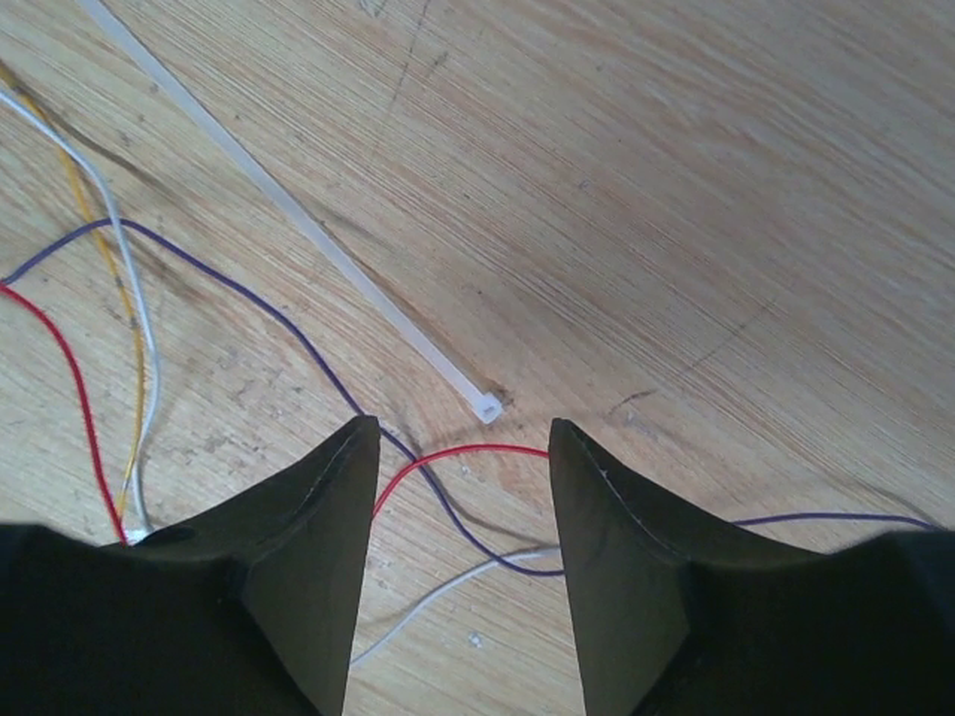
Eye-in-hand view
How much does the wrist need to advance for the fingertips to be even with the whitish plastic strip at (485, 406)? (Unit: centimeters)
2.7 cm
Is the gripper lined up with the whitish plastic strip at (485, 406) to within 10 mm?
nope
